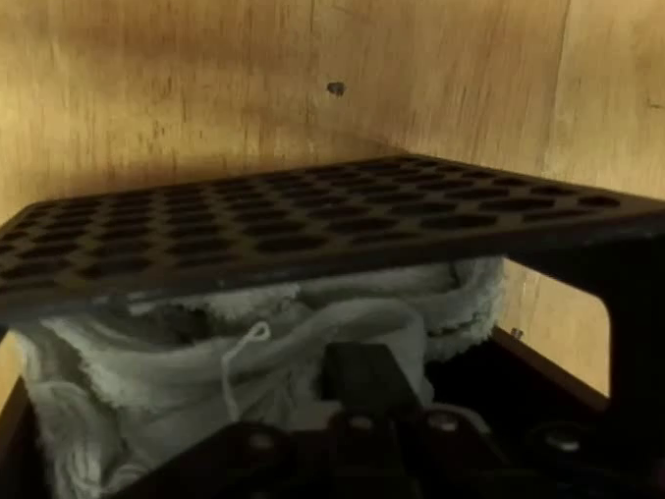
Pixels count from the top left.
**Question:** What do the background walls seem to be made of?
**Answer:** Light-coloured wood

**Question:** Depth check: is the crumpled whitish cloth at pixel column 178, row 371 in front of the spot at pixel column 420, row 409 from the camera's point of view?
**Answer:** no

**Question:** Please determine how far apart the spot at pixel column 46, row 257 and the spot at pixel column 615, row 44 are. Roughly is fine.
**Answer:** I'd say 8 inches.

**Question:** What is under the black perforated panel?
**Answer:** A crumpled whitish cloth

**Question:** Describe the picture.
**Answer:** A dark gripper reaches toward a crumpled, pale cloth under a black shelf with hexagonal holes, against light wooden walls.

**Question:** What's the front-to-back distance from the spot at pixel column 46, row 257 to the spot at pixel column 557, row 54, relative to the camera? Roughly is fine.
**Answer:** The spot at pixel column 557, row 54 is 5 inches farther back.

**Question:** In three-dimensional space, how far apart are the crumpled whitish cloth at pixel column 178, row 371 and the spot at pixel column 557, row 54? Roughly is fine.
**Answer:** About 7 inches.

